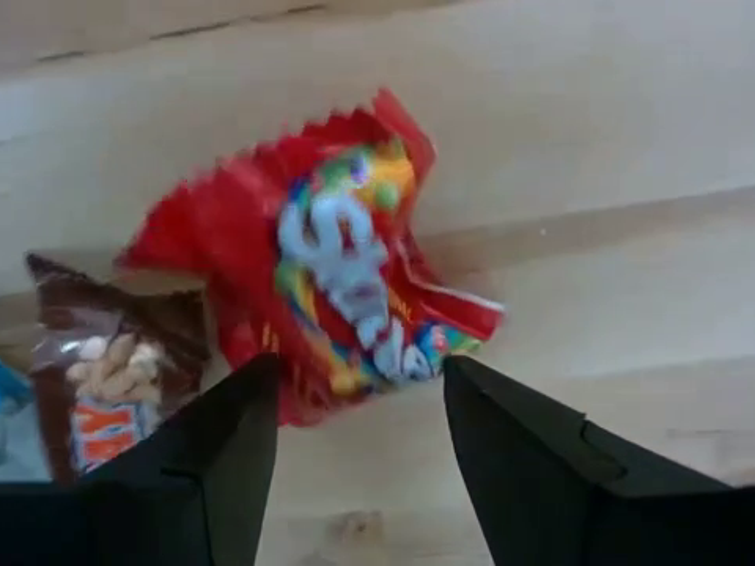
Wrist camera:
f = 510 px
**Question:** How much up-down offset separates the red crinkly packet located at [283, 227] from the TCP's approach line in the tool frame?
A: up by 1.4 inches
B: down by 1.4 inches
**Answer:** A

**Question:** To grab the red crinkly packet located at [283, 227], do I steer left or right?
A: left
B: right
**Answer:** A

